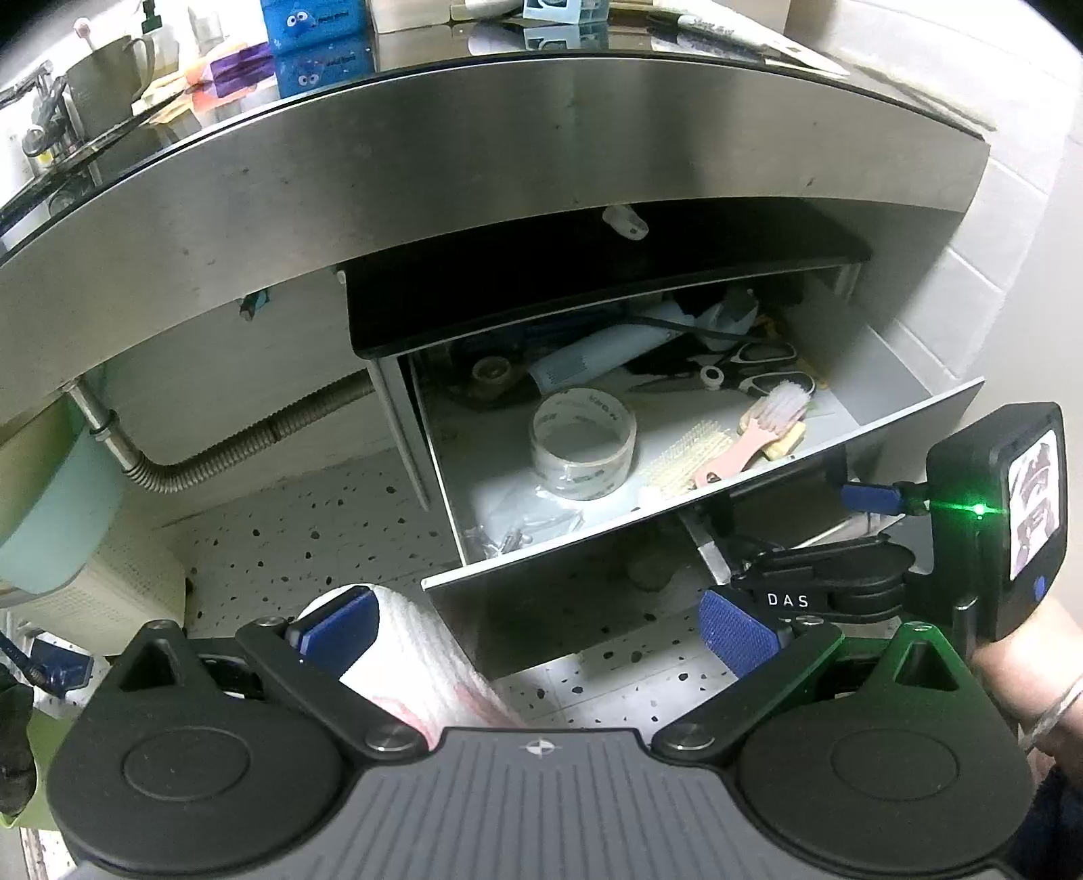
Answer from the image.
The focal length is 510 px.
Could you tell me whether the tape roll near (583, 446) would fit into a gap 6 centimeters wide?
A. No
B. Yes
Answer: A.
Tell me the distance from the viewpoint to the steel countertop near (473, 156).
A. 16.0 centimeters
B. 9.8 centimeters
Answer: A.
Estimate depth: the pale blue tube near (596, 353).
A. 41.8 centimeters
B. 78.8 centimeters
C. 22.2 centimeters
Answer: A.
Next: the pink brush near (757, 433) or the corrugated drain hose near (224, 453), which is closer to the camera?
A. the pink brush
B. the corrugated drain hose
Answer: A.
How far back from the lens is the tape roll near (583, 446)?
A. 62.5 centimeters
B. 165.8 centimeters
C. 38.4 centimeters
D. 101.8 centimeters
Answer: C.
